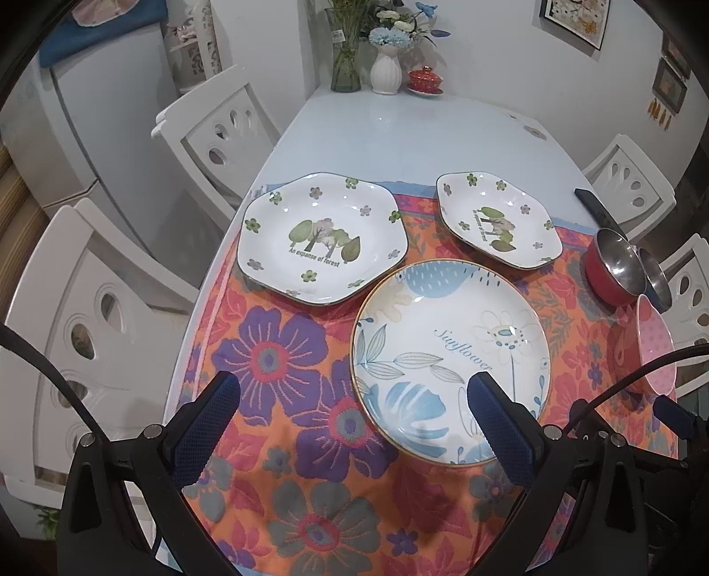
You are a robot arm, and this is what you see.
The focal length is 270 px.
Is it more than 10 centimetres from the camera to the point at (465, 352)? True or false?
true
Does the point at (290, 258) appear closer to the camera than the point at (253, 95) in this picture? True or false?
true
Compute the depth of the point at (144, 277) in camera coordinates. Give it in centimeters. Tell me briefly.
Maybe 30.2 centimetres.
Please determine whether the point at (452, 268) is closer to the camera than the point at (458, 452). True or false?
false
